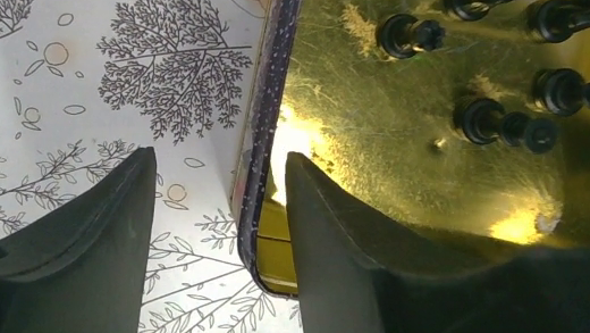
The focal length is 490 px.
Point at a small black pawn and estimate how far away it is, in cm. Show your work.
Pixel: (409, 35)
Edge pixels: (379, 43), (440, 24)
Span in pixels = √((440 - 379)² + (43 - 24)²) = 64 px
Physical span ≈ 2.2 cm
Distance from the camera = focal length · physical span / span in pixels = 490 · 2.2 / 64 = 16.8 cm
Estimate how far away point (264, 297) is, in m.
0.20
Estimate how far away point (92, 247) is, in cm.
7.7
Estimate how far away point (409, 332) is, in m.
0.05
